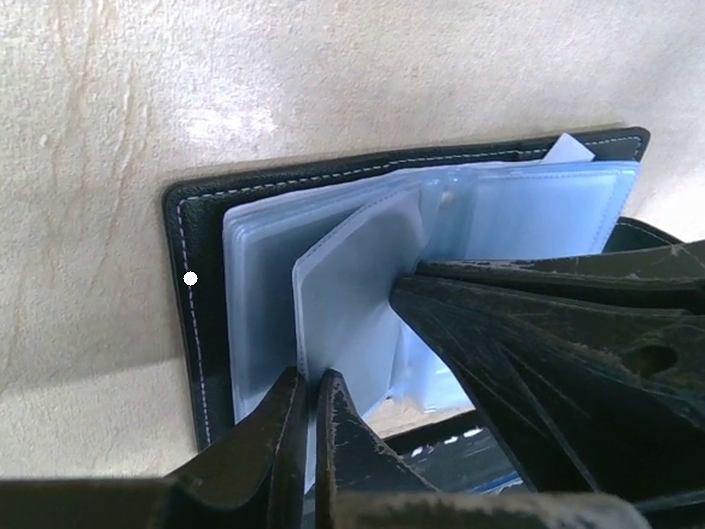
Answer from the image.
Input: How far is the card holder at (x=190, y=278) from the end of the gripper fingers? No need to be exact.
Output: ~5 cm
